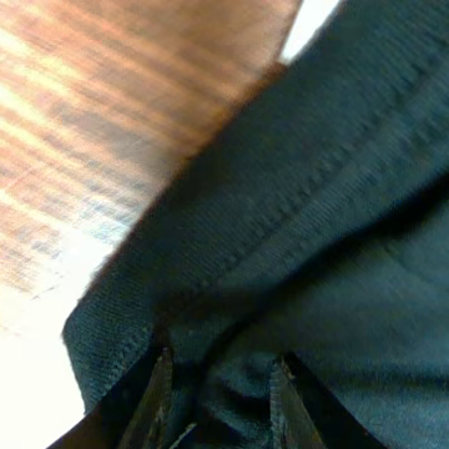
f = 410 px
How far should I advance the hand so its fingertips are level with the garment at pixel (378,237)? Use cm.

The approach-axis offset between the TCP and the garment is 0.5 centimetres.

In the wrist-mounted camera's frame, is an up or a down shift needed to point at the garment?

In the camera picture, the jaws need to travel toward the garment by going up.

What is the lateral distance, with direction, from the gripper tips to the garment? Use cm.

Compared with the fingertips, the garment sits off to the side by 3.4 centimetres right.

